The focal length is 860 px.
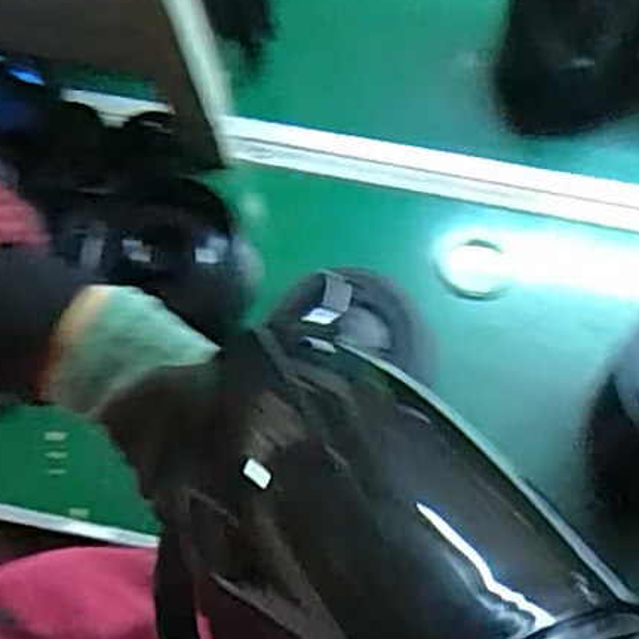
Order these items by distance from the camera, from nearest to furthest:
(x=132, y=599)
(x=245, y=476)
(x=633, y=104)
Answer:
(x=245, y=476) < (x=132, y=599) < (x=633, y=104)

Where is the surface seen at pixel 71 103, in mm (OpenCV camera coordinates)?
(-210, -186, 760)

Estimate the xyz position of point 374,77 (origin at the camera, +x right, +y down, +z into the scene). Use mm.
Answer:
(51, -222, 786)

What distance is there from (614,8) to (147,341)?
49.6cm

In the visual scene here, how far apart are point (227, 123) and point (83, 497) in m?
0.33

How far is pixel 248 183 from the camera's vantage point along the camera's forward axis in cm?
72.7

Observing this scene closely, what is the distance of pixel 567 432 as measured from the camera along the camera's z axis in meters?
0.64

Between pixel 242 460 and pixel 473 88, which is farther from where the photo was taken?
pixel 473 88

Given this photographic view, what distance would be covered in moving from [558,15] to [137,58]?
1.151 feet

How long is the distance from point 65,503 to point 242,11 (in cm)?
42.6

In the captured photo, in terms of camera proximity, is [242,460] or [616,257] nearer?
[242,460]

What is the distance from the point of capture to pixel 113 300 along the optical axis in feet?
1.29

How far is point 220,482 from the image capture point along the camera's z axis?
1.317ft

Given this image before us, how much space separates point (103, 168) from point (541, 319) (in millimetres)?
378

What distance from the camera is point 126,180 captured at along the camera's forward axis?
720 millimetres

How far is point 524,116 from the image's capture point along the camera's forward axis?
0.77m

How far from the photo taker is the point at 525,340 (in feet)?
2.18

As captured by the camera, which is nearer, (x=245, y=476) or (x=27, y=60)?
(x=245, y=476)

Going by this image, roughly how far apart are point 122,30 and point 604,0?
0.39 m

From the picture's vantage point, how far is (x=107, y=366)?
0.39m

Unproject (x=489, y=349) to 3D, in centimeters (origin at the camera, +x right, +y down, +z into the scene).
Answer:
(13.6, 2.4, 67.0)

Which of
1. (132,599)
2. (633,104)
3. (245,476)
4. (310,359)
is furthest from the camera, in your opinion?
(633,104)

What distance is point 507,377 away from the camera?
26.06 inches
